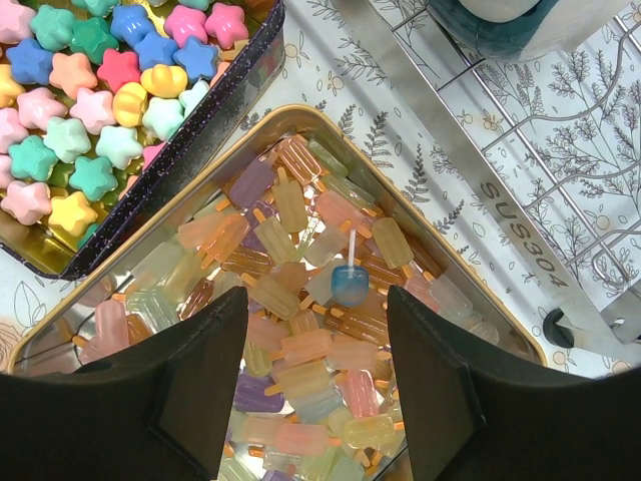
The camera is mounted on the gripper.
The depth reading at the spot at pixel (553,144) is 0.245 meters.
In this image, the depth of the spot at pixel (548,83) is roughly 0.246 meters.
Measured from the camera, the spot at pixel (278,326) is 0.216 meters away.
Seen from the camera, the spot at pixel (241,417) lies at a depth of 0.216 meters.
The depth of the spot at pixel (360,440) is 0.216 meters.
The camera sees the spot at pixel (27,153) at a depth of 0.203 meters.
